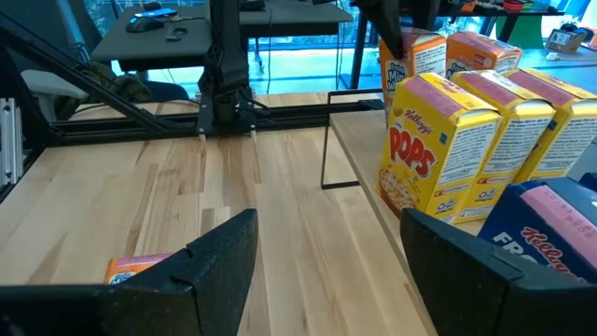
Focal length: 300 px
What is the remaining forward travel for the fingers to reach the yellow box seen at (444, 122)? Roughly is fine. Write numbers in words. Eleven centimetres.
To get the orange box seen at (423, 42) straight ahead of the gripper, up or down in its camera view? Up.
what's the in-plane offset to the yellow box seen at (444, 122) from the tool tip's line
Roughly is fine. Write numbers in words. Right nine centimetres, then up one centimetre.
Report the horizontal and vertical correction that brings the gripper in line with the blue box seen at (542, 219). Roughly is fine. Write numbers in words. Right nine centimetres, then down one centimetre.
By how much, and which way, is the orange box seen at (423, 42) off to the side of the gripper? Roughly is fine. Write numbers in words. Right eleven centimetres.
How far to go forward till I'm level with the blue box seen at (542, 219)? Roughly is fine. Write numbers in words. Two centimetres.
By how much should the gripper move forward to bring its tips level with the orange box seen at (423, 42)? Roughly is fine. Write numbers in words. Twenty-three centimetres.
